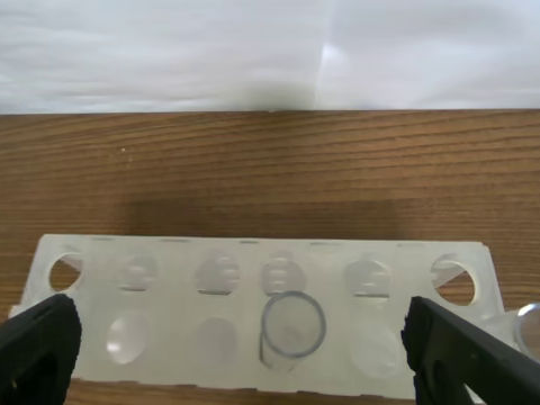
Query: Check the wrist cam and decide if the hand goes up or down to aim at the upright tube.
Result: Down
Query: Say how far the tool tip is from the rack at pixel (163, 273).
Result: 5.3 cm
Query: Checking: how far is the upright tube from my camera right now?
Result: 13.3 cm
